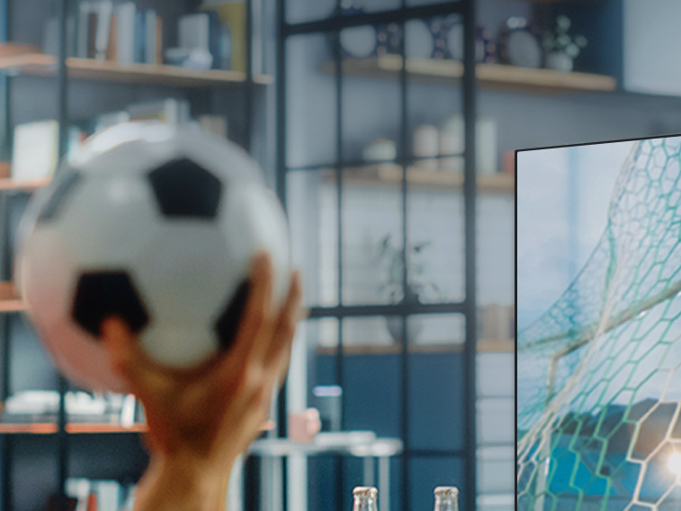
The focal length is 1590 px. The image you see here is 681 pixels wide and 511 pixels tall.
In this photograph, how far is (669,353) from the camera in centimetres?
278

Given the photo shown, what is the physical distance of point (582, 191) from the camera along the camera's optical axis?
293 cm

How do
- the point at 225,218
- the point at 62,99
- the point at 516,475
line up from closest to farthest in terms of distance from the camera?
the point at 225,218 → the point at 516,475 → the point at 62,99

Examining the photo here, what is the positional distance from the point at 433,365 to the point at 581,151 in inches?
136

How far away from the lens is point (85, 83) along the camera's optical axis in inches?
264

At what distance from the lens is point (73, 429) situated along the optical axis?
6198 mm

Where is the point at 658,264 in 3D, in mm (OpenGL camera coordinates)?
(565, -17, -2813)

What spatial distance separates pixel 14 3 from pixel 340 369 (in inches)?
78.6

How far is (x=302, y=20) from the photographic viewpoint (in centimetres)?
678

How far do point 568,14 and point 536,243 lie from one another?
4257 millimetres

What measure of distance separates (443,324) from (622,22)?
1634mm

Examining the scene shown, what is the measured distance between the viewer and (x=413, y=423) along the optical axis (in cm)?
639

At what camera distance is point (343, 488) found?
656 cm

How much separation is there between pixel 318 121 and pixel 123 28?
2.88ft

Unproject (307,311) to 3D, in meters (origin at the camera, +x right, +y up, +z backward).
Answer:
(-0.13, -0.23, -6.45)

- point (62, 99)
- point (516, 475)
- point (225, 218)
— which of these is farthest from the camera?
point (62, 99)

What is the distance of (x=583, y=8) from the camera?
7.06 metres

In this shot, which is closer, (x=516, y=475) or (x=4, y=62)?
(x=516, y=475)

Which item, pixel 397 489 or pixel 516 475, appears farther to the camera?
pixel 397 489

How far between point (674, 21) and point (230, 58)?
1.95 m

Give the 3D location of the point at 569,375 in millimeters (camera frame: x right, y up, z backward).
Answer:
(425, -222, -2927)

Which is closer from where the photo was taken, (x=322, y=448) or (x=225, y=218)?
(x=225, y=218)

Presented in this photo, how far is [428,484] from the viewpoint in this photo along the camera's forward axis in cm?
635
